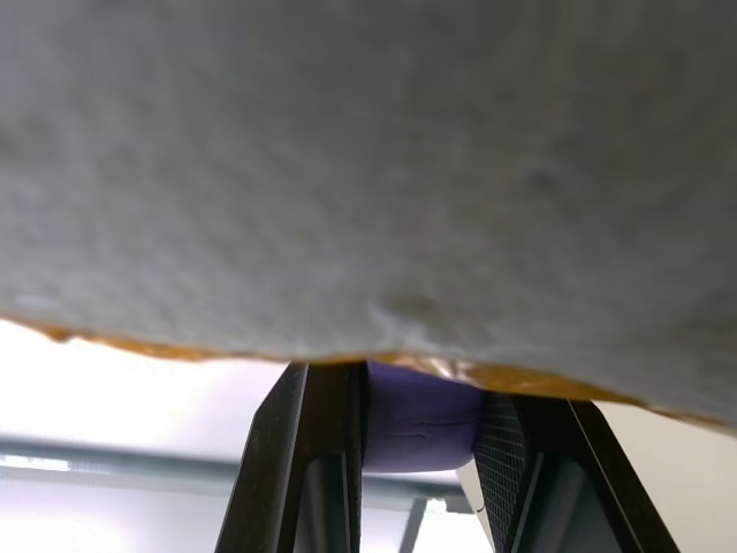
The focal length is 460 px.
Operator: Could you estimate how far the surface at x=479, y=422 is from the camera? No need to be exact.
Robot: 0.08 m, roughly.
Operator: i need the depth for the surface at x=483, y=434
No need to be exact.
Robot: That's 0.08 m.
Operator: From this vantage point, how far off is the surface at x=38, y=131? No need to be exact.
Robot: I'd estimate 0.04 m.
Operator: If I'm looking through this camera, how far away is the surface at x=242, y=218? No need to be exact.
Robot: The depth is 0.05 m.
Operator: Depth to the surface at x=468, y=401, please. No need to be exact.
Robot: The depth is 0.08 m.
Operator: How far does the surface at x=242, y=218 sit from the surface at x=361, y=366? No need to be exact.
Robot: Around 0.03 m, point to point.
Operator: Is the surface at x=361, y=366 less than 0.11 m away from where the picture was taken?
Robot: yes
